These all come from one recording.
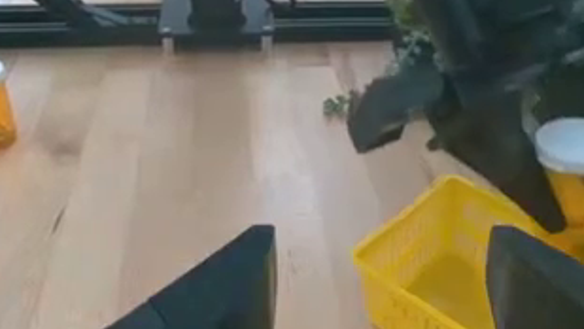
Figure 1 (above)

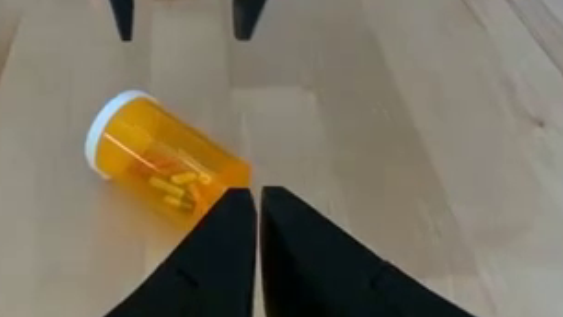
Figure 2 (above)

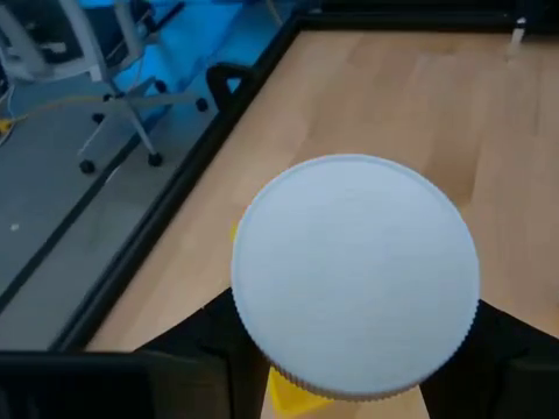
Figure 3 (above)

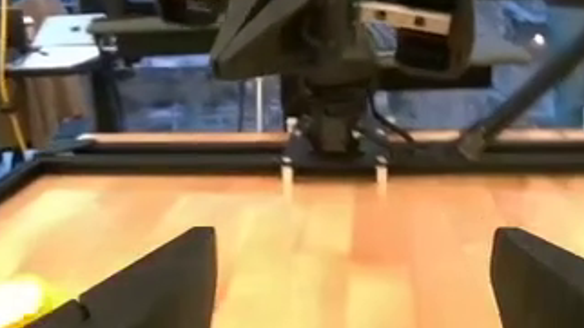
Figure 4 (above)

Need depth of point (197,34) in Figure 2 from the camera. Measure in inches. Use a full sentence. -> The photo places point (197,34) in Figure 2 at a depth of 15.1 inches.
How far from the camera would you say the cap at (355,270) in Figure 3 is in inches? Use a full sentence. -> The cap at (355,270) in Figure 3 has a depth from the camera of 2.6 inches.
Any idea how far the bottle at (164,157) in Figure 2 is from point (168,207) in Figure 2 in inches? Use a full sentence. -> Going straight from the bottle at (164,157) in Figure 2 to point (168,207) in Figure 2 covers 1.0 inches.
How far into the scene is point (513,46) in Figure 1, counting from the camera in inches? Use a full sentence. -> From the lens, point (513,46) in Figure 1 is about 11.7 inches away.
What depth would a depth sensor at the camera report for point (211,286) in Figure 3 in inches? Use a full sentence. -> From where the picture was taken, point (211,286) in Figure 3 is about 13.8 inches away.
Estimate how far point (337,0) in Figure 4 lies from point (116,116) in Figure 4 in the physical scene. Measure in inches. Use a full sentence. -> Taking depth into account, point (116,116) in Figure 4 and point (337,0) in Figure 4 are 95.0 inches apart.
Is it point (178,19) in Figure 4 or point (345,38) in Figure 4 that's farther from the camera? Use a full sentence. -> For point (178,19) in Figure 4 versus point (345,38) in Figure 4, the deeper object is point (178,19) in Figure 4.
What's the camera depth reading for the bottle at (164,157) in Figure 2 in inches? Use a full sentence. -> The distance between the camera and the bottle at (164,157) in Figure 2 comes out to 10.5 inches.
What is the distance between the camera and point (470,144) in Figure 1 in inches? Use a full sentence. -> The photo places point (470,144) in Figure 1 at a depth of 12.3 inches.
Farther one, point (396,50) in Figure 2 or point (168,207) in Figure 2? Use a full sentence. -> Of point (396,50) in Figure 2 and point (168,207) in Figure 2, the one sitting further away is point (396,50) in Figure 2.
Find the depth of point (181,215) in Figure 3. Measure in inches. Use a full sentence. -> The photo places point (181,215) in Figure 3 at a depth of 16.3 inches.
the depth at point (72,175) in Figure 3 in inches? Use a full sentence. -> Seen from the camera, point (72,175) in Figure 3 lies at a depth of 75.9 inches.
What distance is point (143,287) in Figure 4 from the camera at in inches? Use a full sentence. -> Seen from the camera, point (143,287) in Figure 4 lies at a depth of 3.1 inches.
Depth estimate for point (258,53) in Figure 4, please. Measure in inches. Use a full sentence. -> The camera sees point (258,53) in Figure 4 at a depth of 11.0 inches.
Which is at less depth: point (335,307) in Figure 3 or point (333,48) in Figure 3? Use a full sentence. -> From the camera's viewpoint, the closer of point (335,307) in Figure 3 and point (333,48) in Figure 3 is point (335,307) in Figure 3.
